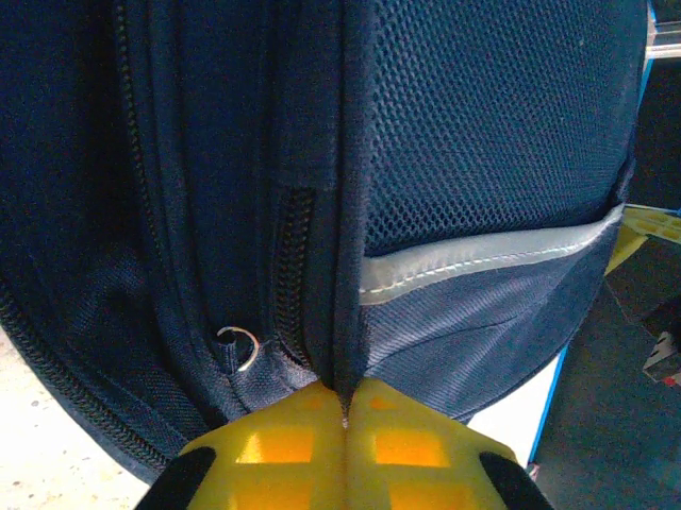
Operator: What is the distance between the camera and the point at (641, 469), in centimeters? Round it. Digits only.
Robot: 64
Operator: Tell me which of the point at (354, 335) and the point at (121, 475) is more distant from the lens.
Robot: point at (121, 475)
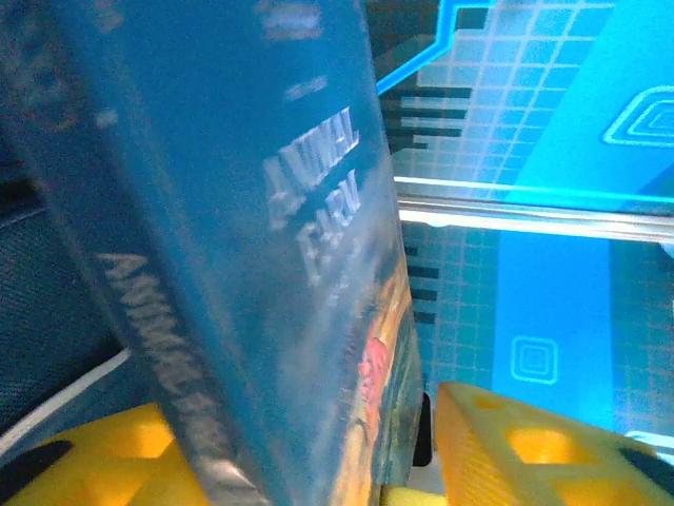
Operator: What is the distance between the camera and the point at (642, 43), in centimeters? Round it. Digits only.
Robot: 40
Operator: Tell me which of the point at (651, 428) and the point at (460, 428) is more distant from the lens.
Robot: point at (651, 428)
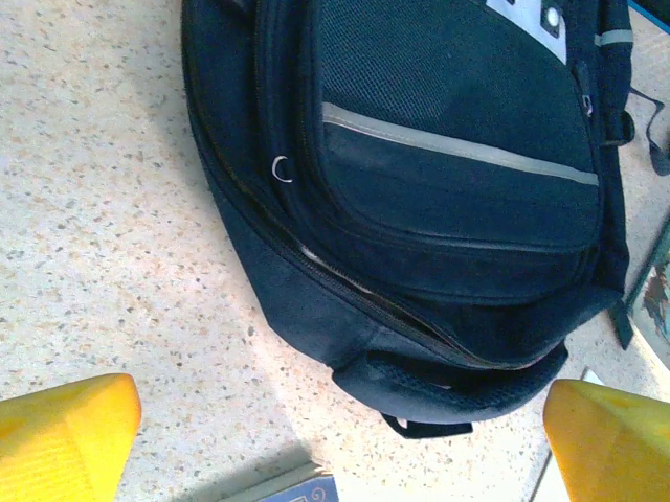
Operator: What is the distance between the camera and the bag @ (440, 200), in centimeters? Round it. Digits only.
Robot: 22
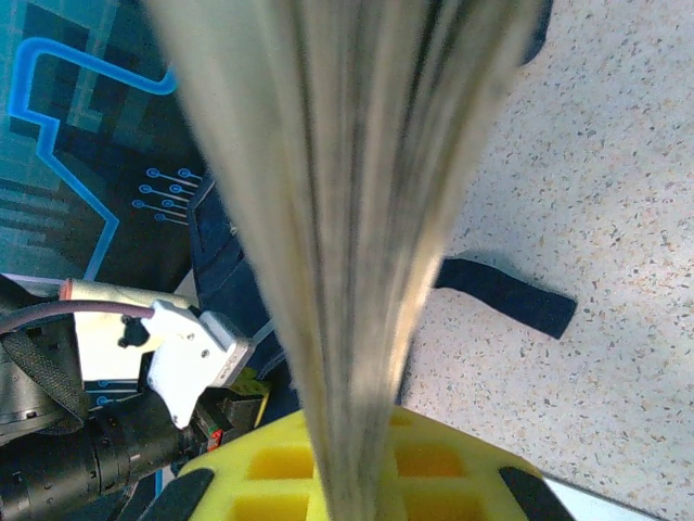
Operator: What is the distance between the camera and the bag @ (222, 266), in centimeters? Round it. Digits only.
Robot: 49
